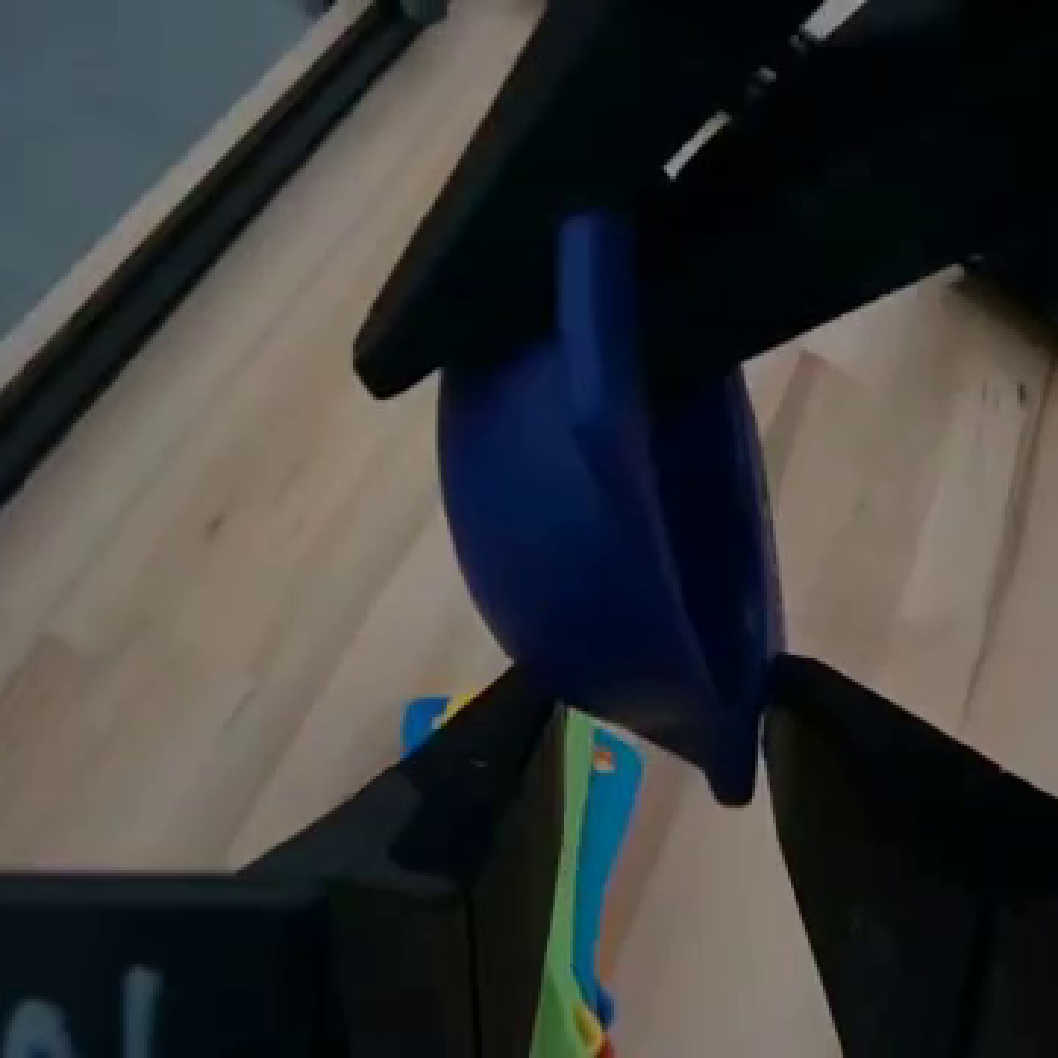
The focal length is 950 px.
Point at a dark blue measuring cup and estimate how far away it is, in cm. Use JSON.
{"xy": [603, 474], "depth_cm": 7.0}
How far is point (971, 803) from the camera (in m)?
0.070
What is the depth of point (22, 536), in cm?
33.9
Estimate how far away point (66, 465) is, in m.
0.353
